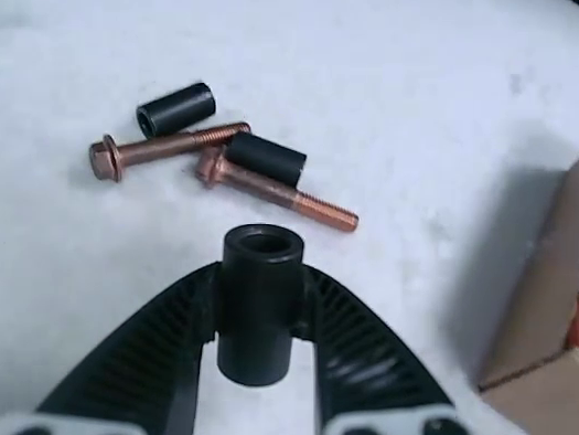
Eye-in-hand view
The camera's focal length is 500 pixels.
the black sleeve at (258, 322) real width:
20 mm
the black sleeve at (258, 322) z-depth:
119 mm
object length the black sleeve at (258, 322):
41 mm
